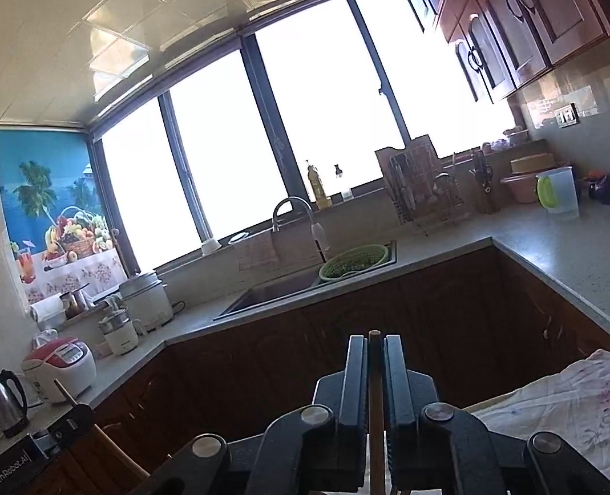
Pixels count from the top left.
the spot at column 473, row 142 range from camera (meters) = 1.65
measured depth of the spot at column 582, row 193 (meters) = 1.02
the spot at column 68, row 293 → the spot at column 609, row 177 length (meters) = 2.49
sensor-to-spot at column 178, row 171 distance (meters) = 2.12
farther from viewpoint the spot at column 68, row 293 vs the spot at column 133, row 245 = spot at column 133, row 245
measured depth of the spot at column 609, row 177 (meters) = 0.81
